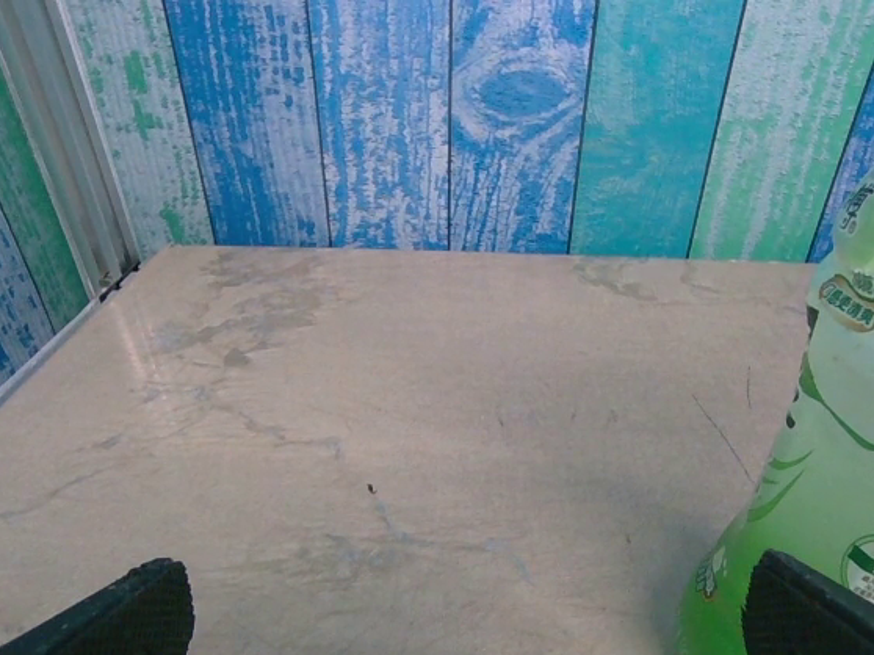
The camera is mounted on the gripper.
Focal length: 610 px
1. How far is the green bottle at x=852, y=516 laterally from where the fingertips are?
8.2 cm right to line up with the green bottle at x=852, y=516.
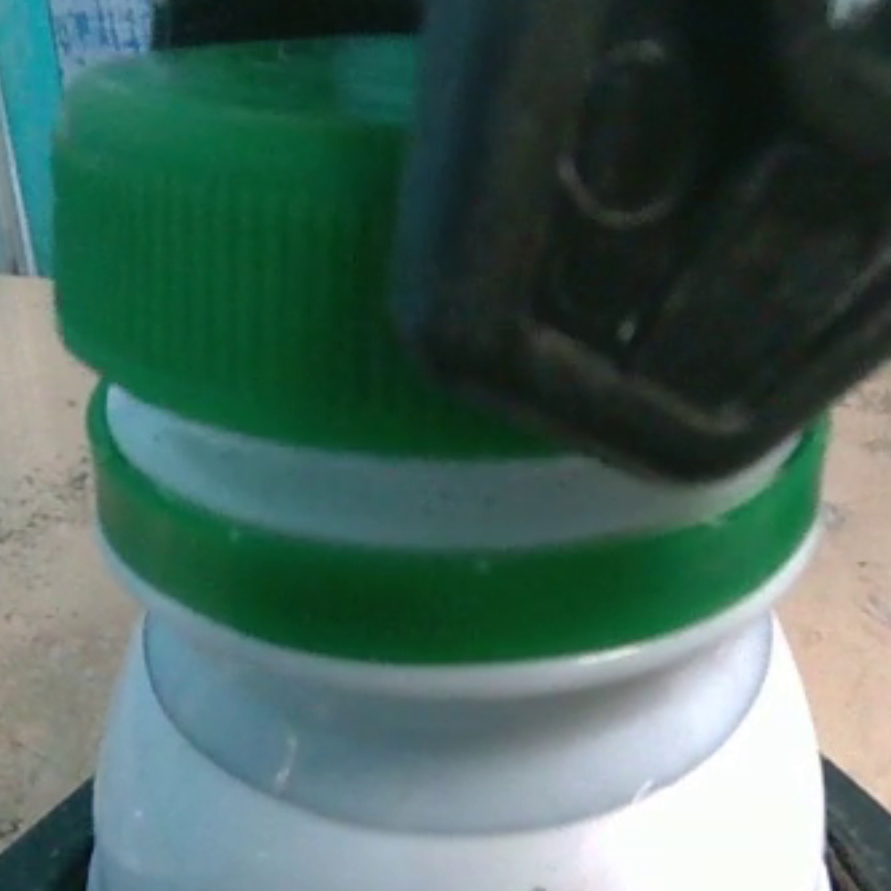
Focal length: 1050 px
2. How far is the dark green cap at x=247, y=223 laterally from where the fingertips are?
0.9 cm left to line up with the dark green cap at x=247, y=223.
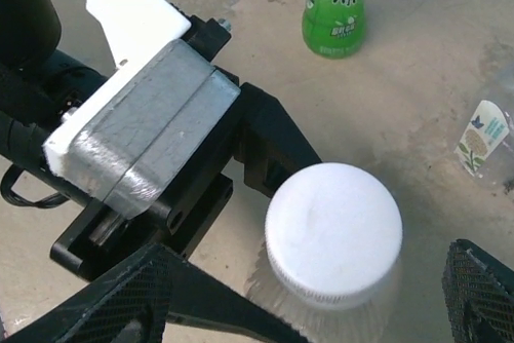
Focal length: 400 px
3. How far is the white cap at x=333, y=234 laterally from where the fingertips are?
0.7 cm right to line up with the white cap at x=333, y=234.
